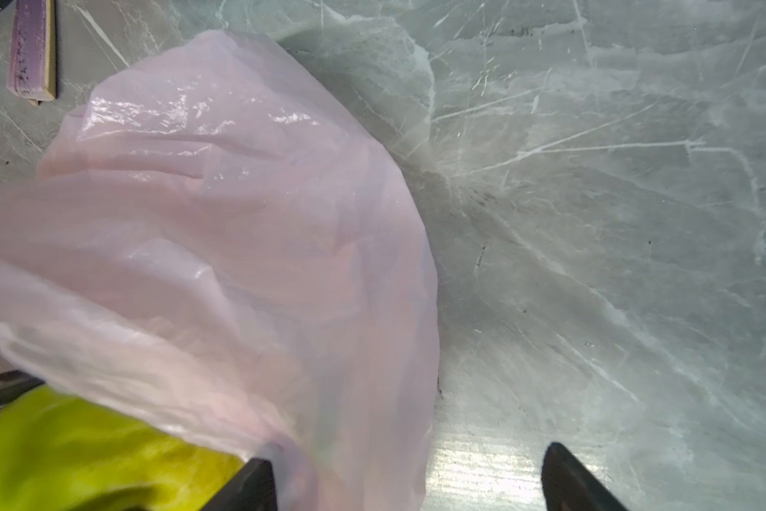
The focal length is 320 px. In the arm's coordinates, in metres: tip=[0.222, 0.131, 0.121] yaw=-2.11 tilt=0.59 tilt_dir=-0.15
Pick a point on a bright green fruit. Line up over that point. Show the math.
Bright green fruit: at (66, 461)
Spot straight below the gripper: (452, 375)
Gap right in the image ~ -0.096 m
Gap up in the image ~ 0.001 m
Image right, in the arm's axes = (cos(yaw), sin(yaw)) = (cos(-2.11), sin(-2.11)) = (-0.513, -0.858)
Image up, in the arm's axes = (-sin(yaw), cos(yaw)) = (0.858, -0.513)
Move = gap right * image right + gap up * image up = -0.096 * (-0.513, -0.858) + 0.001 * (0.858, -0.513) = (0.050, 0.082) m
Target = tip + move = (0.222, 0.131) + (0.050, 0.082) = (0.272, 0.213) m
Distance to move = sqrt(0.050**2 + 0.082**2) = 0.096 m
Already lined up (within 0.02 m)? 0.096 >= 0.02, so no
